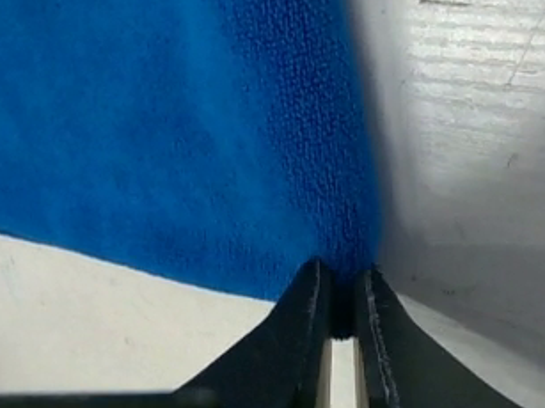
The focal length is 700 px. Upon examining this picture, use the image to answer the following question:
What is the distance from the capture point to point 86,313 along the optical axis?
0.265 meters

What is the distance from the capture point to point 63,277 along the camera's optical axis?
26.6cm

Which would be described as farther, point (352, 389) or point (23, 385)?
point (23, 385)

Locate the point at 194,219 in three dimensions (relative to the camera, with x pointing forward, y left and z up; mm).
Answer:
(179, 19, -4)

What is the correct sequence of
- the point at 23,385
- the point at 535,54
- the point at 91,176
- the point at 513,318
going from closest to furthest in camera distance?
the point at 535,54 < the point at 513,318 < the point at 91,176 < the point at 23,385

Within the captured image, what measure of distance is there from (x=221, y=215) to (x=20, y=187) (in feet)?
0.313

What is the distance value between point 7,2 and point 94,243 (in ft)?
0.237

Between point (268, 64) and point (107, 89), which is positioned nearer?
point (268, 64)

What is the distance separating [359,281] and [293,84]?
41mm

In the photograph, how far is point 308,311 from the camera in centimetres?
11.2

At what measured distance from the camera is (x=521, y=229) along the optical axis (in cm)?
12.3

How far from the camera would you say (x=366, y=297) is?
0.403 feet

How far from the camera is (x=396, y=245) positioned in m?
0.146

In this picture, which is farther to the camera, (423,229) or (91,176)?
(91,176)

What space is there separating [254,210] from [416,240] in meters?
0.039

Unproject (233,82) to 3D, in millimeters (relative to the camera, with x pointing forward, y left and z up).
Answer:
(148, 8, 25)

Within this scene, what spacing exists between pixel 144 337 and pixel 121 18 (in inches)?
4.58

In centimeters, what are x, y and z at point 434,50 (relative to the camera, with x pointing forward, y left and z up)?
(12.0, -2.8, 2.7)

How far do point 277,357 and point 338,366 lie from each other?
87 mm

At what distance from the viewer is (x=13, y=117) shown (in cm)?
22.0

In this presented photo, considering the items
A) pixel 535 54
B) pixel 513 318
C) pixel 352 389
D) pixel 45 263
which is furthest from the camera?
pixel 45 263

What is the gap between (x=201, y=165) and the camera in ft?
0.552

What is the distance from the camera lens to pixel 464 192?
12.8cm
